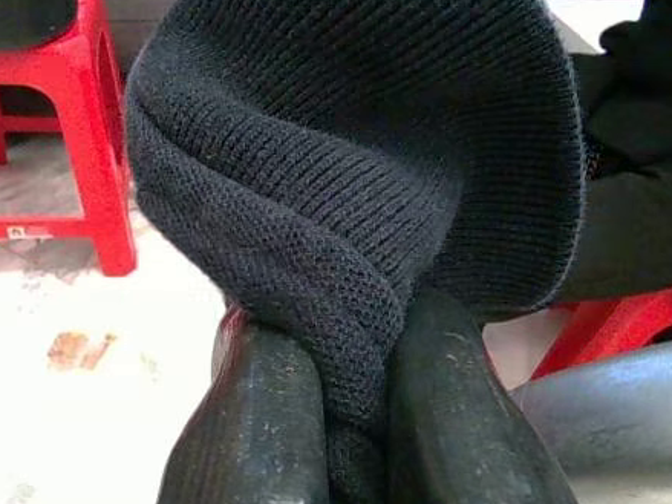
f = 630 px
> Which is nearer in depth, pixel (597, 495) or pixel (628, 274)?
pixel (597, 495)
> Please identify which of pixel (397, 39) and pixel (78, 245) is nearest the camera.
pixel (397, 39)
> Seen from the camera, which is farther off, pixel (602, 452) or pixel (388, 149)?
pixel (602, 452)
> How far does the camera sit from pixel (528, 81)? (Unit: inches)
approximately 3 in
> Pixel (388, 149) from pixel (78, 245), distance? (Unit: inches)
approximately 43 in
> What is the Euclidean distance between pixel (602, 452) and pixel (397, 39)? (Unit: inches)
approximately 12 in
